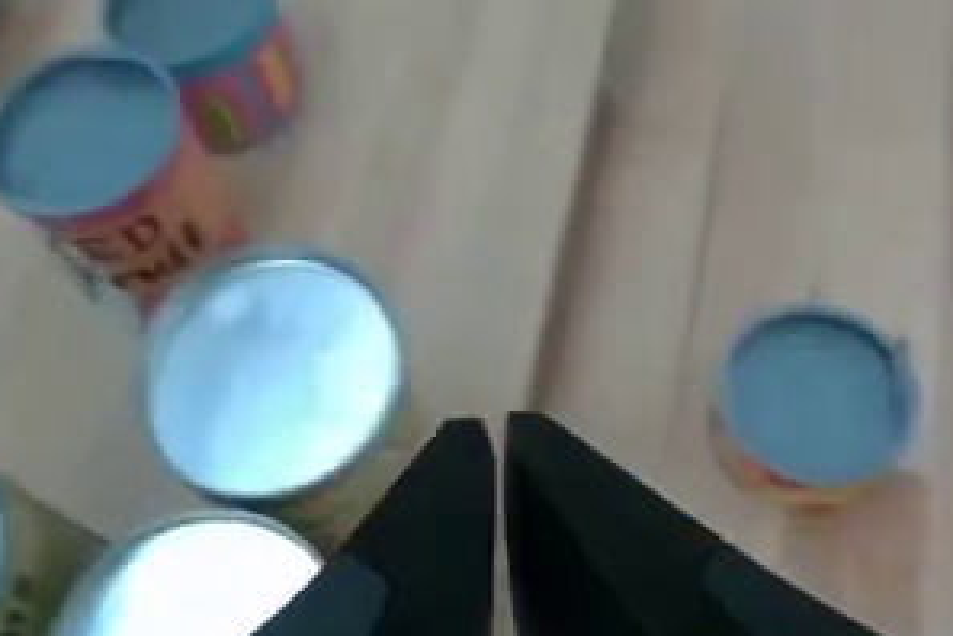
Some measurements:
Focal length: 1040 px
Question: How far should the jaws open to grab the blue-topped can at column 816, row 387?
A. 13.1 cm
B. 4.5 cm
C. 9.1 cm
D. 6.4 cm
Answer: D. 6.4 cm

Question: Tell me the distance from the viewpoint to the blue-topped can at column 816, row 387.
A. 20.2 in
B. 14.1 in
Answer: B. 14.1 in

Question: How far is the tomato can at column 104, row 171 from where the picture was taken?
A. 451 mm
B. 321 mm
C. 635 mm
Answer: B. 321 mm

